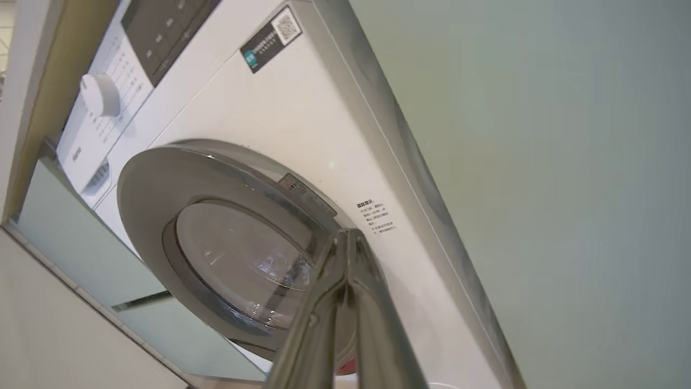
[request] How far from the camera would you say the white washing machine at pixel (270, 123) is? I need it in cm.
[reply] 27.9
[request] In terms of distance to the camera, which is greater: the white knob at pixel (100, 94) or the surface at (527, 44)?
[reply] white knob at pixel (100, 94)
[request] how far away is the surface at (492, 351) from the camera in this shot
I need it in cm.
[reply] 38.4
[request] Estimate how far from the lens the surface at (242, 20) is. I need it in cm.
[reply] 23.3
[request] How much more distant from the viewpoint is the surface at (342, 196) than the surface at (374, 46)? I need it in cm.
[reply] 8.0
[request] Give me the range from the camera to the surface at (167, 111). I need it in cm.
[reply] 32.1
